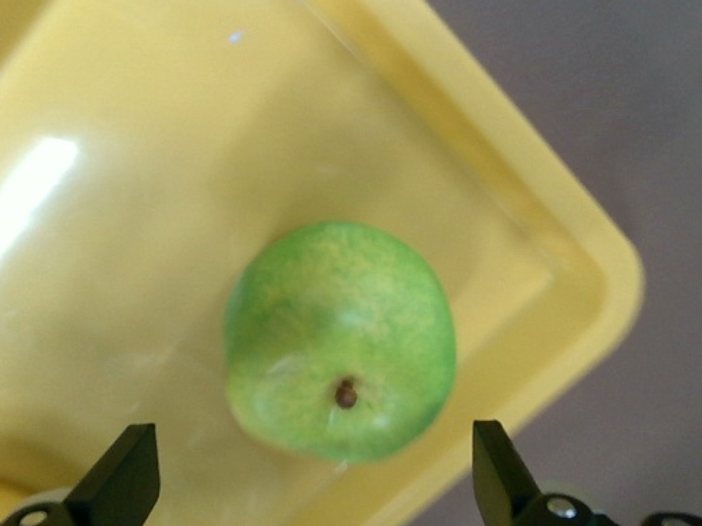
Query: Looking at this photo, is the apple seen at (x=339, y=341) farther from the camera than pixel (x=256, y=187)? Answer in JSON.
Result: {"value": false}
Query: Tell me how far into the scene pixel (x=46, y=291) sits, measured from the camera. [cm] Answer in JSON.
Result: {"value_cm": 20.7}
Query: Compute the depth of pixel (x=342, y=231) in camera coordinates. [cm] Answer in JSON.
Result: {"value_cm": 17.8}
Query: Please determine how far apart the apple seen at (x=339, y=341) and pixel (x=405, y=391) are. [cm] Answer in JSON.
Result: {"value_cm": 2.6}
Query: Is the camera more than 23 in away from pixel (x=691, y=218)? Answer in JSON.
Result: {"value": false}
